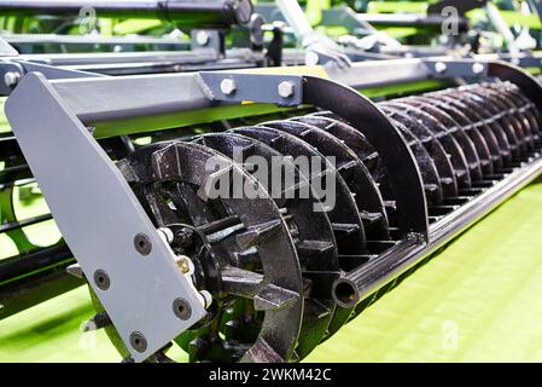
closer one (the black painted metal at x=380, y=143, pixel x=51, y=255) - The black painted metal at x=380, y=143
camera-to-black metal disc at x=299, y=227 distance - 8.2ft
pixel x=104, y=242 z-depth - 7.4ft
